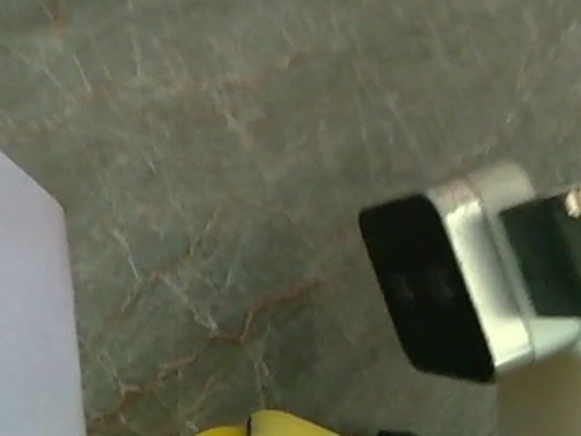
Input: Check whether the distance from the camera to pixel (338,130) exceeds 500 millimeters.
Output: no
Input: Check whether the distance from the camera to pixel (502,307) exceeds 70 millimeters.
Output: yes
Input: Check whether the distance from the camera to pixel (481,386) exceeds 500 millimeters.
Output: no
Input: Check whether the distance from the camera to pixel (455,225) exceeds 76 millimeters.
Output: yes
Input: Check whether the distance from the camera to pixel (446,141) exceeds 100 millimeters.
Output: yes
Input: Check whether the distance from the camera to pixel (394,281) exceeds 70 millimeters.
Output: yes
